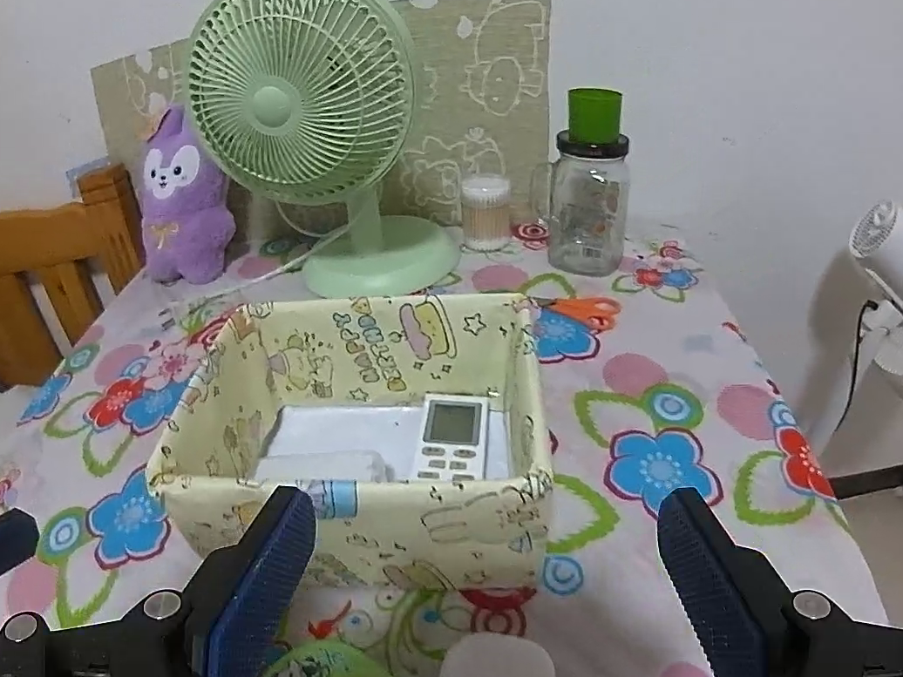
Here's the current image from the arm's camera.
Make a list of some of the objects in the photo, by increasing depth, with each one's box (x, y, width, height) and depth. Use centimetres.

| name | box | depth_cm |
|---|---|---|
| white remote control | [409, 394, 80, 88] | 33.4 |
| glass jar | [548, 132, 81, 144] | 48.9 |
| orange scissors | [537, 297, 83, 36] | 48.9 |
| purple plush toy | [140, 105, 95, 179] | 53.8 |

